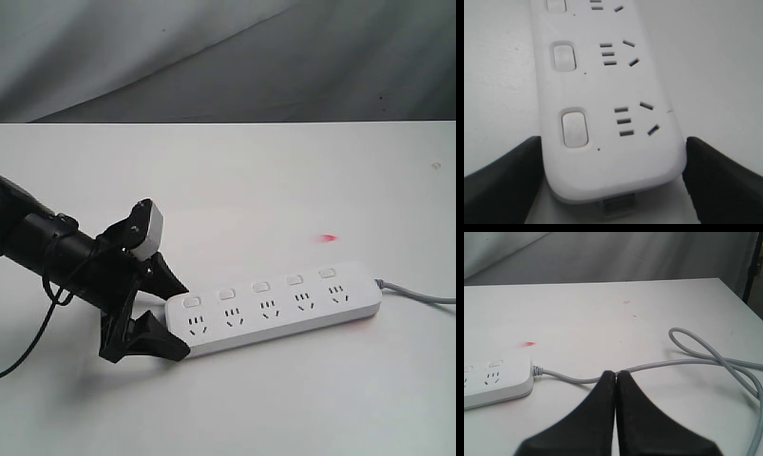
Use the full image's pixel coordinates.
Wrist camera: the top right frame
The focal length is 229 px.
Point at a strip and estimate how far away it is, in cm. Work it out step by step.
Position in the image: (604, 93)
Edge pixels: (539, 102), (666, 91)
Size in pixels = sqrt((666 - 539)^2 + (102 - 91)^2) = 127 px
Real size ≈ 6.8 cm
Distance from the camera = focal length * real size / size in pixels = 229 * 6.8 / 127 = 12.3 cm
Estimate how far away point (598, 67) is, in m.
0.127
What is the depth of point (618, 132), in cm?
11.2
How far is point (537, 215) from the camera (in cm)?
12.0
